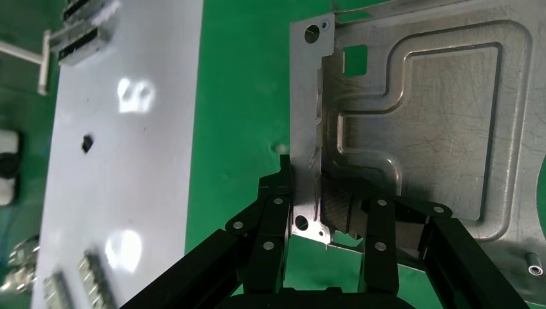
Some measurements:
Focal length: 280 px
Seen from the camera, pixel [61, 223] lies further off than pixel [254, 115] by about 287 mm.
In this photo, of pixel [86, 38] and pixel [367, 128], the one closer to the camera is pixel [367, 128].
Pixel [450, 104] and pixel [229, 109] differ in depth, and the closer of them is pixel [450, 104].
Pixel [499, 227] lies at roughly 132 mm from the camera.
Straight-line distance, pixel [61, 223] to pixel [450, 104]: 605 mm.
